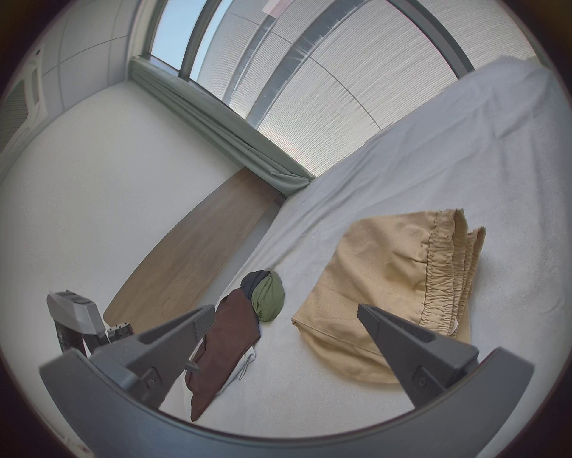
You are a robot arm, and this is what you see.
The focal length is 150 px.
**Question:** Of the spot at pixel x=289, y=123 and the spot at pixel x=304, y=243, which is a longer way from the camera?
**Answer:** spot at pixel x=289, y=123

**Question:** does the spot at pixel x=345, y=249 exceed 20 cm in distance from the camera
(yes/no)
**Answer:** Yes.

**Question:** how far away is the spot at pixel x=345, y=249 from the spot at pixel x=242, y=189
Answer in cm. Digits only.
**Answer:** 107

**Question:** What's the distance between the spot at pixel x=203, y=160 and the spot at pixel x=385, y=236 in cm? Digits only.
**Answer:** 137

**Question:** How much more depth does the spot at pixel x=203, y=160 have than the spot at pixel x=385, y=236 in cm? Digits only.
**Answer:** 94

